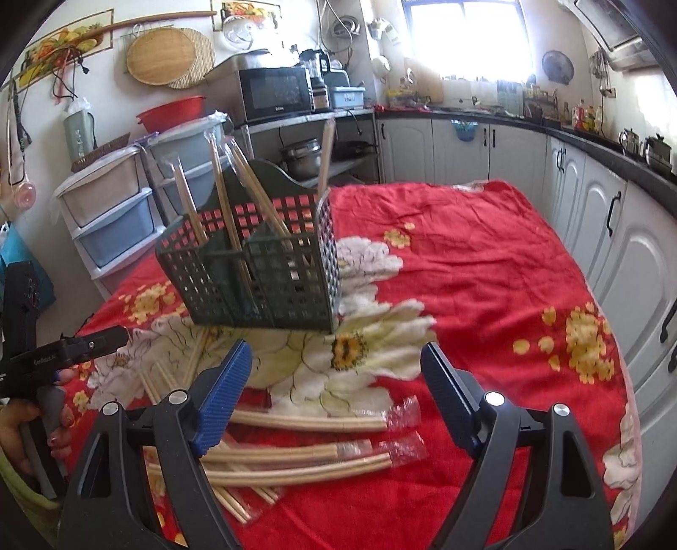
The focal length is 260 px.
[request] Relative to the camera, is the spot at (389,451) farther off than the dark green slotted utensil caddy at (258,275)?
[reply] No
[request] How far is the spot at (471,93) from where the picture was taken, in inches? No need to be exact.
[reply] About 61 inches
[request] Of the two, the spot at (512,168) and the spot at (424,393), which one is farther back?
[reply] The spot at (512,168)
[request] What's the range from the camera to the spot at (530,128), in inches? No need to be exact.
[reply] About 43 inches
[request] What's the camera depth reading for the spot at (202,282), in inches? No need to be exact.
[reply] About 9 inches
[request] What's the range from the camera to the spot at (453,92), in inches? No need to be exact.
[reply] About 64 inches
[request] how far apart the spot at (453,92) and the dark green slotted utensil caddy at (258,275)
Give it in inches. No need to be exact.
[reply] About 94 inches
